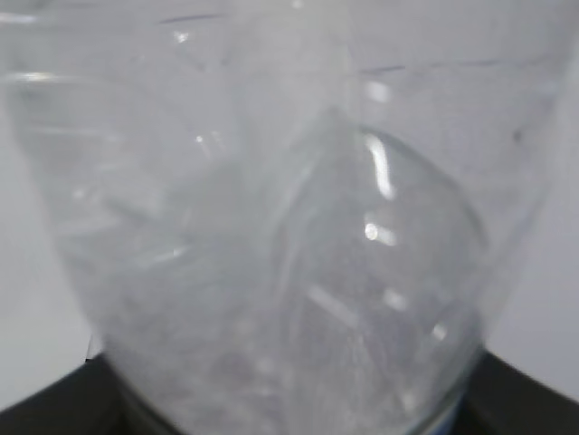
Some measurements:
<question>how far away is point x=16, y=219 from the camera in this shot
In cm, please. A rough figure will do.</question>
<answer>42 centimetres</answer>
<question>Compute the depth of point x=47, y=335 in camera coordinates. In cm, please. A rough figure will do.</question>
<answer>38 centimetres</answer>
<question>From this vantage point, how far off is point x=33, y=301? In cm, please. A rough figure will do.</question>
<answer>39 centimetres</answer>
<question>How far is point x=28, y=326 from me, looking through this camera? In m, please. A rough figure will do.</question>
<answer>0.39 metres</answer>
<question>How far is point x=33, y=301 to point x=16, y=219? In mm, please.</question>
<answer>81 millimetres</answer>
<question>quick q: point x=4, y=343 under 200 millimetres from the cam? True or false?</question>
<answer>False</answer>
